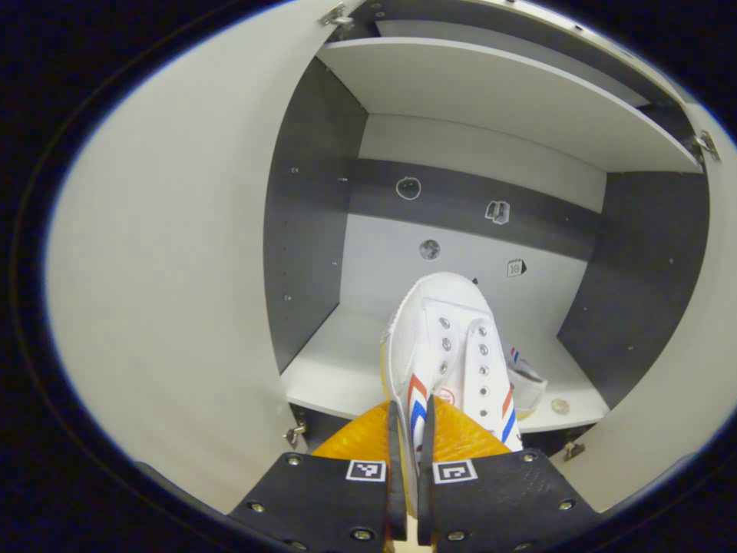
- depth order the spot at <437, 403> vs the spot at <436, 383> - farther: the spot at <436, 383>
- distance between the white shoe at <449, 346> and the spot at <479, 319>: 34 mm
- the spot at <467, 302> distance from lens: 178 mm
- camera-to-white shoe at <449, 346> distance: 156 mm
